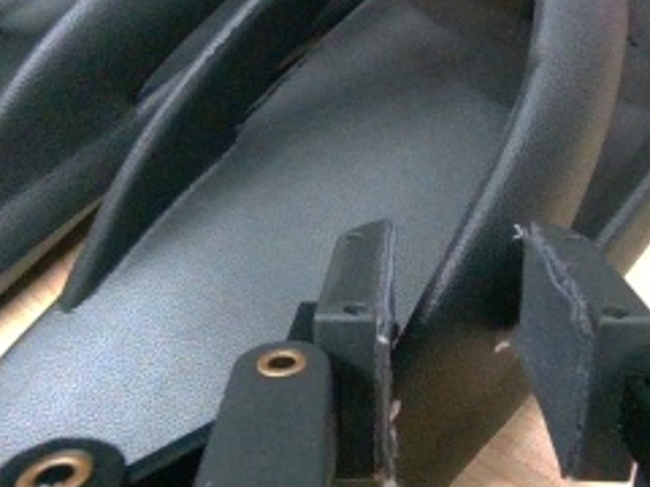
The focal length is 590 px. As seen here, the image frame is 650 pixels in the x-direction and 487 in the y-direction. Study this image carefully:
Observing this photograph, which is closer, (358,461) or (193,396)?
(358,461)

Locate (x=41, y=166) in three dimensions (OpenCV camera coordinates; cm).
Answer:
(-9.0, -2.5, 20.2)

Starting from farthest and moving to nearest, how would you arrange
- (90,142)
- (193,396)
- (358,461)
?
(90,142)
(193,396)
(358,461)

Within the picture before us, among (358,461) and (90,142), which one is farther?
(90,142)

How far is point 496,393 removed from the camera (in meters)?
0.110

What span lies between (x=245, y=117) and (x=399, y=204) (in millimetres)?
65

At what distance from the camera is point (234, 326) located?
0.166 m

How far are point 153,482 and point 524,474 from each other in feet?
0.314

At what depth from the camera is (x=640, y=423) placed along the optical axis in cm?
6.5

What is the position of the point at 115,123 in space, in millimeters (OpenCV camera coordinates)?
(-69, -40, 207)

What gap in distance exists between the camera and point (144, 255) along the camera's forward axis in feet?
0.607

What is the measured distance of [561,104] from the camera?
100 mm

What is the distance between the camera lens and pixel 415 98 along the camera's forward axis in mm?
194

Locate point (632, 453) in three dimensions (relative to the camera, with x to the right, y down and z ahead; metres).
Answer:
(0.038, 0.026, 0.068)

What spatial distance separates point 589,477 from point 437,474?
0.148ft

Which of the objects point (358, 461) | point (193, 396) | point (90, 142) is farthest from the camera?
point (90, 142)

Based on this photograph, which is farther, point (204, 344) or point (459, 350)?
point (204, 344)

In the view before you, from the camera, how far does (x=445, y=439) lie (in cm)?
10.5

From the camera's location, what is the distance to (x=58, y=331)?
0.177 meters

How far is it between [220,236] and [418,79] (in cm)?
8.4

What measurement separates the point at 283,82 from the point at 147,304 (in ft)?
0.292

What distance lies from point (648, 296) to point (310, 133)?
0.115 m

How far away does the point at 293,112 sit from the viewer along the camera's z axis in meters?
0.203
